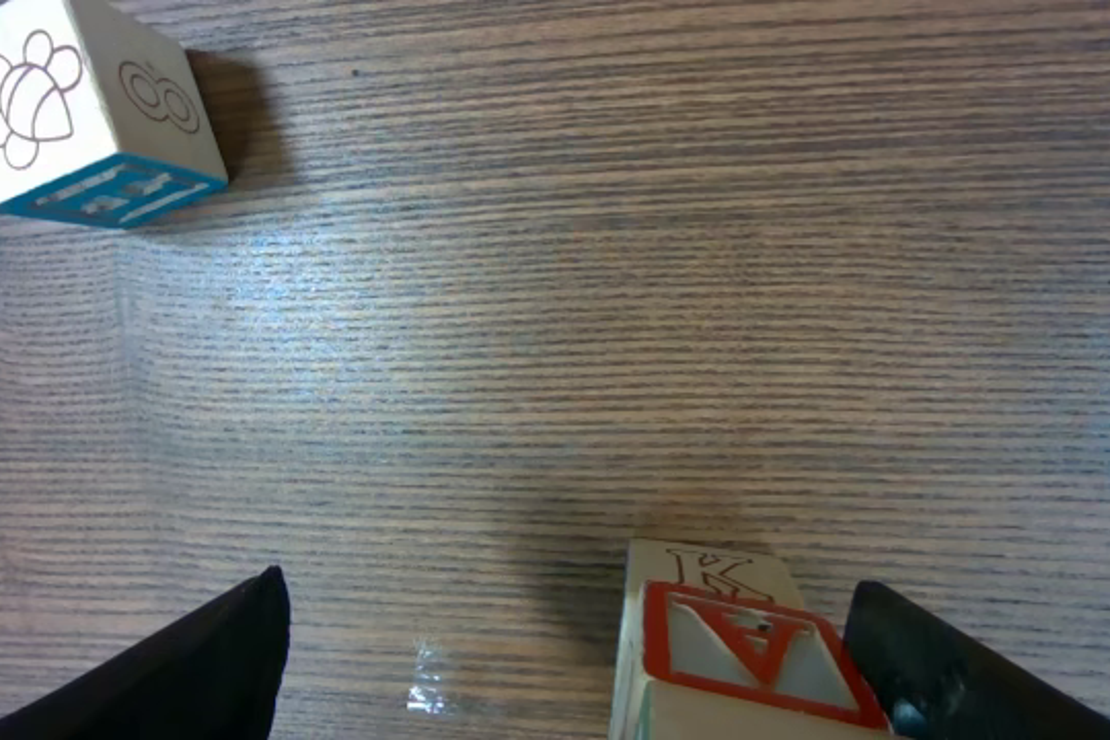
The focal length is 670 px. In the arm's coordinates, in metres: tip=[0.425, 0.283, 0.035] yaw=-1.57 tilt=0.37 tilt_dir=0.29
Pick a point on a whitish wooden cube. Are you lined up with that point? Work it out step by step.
Whitish wooden cube: pixel (68, 91)
Going straight down, the gripper lands at: (590, 521)
Offset right in the image ≈ -0.086 m
Offset up in the image ≈ 0.079 m
Image right, in the arm's axes = (cos(yaw), sin(yaw)) = (cos(-1.57), sin(-1.57)) = (0.001, -1.000)
Image up, in the arm's axes = (-sin(yaw), cos(yaw)) = (1.000, 0.001)
Move = offset right × image right + offset up × image up = -0.086 × (0.001, -1.000) + 0.079 × (1.000, 0.001) = (0.079, 0.086) m
New position = tip + move = (0.425, 0.283) + (0.079, 0.086) = (0.504, 0.369) m
Length of the move = √(0.079² + 0.086²) = 0.117 m
Lined up (within 0.02 m)? 0.117 ≥ 0.02, so no
